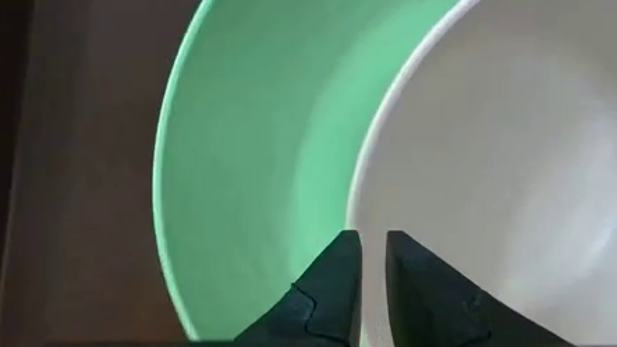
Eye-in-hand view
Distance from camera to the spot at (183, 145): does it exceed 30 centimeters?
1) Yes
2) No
2) No

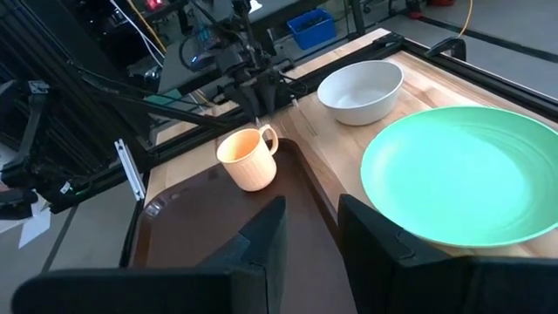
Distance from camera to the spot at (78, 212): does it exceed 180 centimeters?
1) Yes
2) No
1) Yes

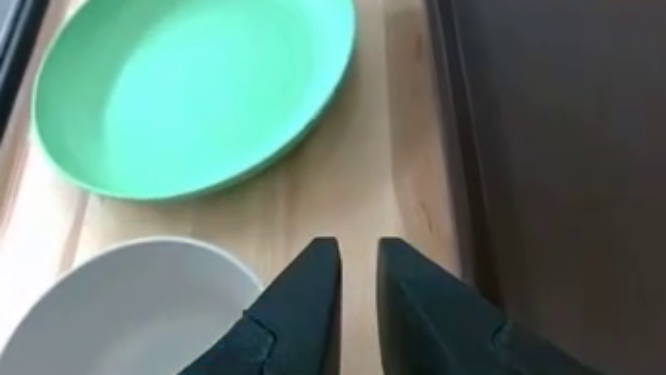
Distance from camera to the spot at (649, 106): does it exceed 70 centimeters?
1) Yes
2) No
2) No

